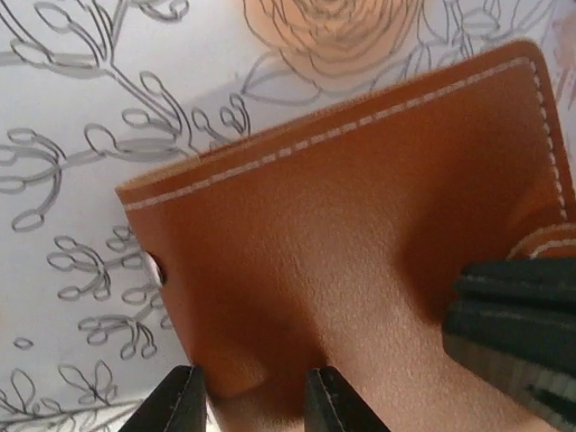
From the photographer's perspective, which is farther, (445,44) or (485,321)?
(445,44)

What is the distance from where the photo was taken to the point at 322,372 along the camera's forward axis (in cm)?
8.9

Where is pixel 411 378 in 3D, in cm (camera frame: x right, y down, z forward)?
(2.4, 3.2, 9.8)

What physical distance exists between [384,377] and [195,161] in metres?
0.06

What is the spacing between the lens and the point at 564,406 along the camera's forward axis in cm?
8.1

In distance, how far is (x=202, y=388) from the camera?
0.09 meters

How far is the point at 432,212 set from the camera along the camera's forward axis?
9.2 centimetres

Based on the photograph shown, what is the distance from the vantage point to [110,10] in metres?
0.08

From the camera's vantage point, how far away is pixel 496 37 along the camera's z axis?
0.11 m

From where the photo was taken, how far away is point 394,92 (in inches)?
3.42

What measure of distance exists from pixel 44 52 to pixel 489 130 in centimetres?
8.0

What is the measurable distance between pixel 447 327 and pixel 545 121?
4.3cm

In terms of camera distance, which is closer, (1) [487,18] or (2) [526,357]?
(2) [526,357]

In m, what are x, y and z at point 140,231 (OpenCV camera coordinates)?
(-0.026, 0.003, 0.083)

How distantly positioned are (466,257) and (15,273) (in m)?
0.09

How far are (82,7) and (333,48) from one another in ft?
0.15

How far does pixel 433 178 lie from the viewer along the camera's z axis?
0.298 ft

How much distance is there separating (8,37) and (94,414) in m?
0.07

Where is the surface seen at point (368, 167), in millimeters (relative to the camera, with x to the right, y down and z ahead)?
(14, -9, 88)

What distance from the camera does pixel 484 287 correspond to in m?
0.09
